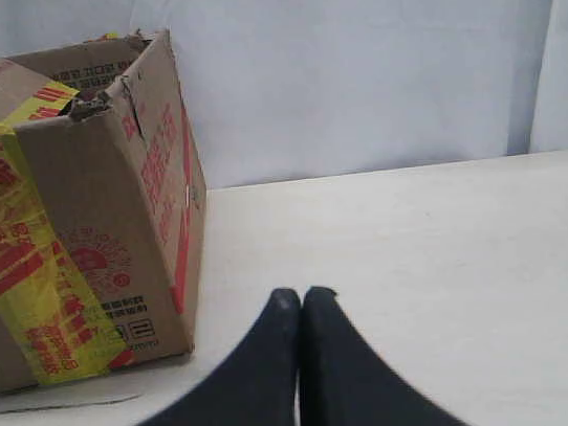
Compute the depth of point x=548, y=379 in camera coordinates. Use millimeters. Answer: That's 332 millimeters.
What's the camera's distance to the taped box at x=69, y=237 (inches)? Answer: It's 13.3 inches away.
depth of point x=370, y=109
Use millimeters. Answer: Roughly 644 millimeters.
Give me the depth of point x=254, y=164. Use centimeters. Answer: Somewhere near 67.4 centimeters.
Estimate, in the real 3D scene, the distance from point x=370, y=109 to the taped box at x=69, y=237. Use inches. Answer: Around 16.5 inches, point to point.
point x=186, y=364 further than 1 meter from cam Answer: no
